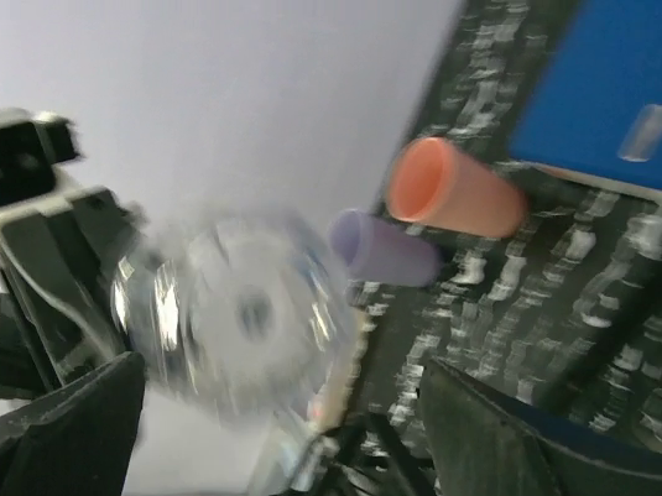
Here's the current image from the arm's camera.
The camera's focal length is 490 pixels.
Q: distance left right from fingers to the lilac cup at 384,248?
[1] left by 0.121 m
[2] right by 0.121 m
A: 2
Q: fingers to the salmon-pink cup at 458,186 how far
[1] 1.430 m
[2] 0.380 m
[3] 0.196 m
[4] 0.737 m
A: 2
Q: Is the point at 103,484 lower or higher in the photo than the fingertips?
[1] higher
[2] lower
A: 2
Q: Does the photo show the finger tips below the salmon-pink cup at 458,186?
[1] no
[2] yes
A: 2
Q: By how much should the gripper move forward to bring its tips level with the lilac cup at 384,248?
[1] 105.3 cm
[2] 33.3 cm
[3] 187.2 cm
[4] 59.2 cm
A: 2
